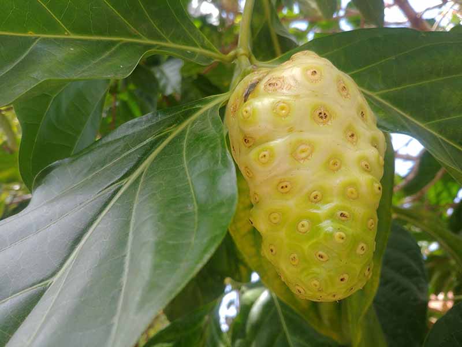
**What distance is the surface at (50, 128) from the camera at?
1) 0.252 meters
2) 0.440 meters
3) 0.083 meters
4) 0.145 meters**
2) 0.440 meters

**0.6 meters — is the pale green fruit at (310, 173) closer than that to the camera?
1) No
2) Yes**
2) Yes

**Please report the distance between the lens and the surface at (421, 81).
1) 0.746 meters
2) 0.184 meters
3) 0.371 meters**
3) 0.371 meters

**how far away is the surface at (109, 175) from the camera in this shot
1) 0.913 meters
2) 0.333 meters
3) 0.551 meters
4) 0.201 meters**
2) 0.333 meters

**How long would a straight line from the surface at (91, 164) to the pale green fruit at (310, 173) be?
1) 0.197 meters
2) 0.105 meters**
2) 0.105 meters

